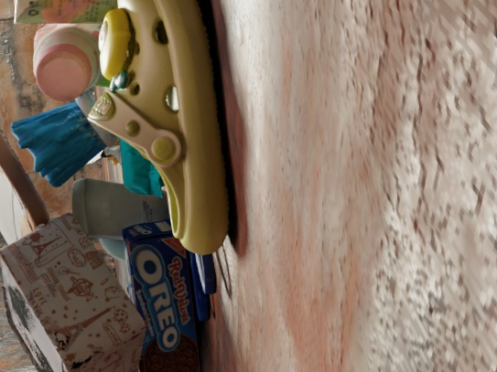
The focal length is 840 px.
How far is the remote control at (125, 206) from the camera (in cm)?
84.5
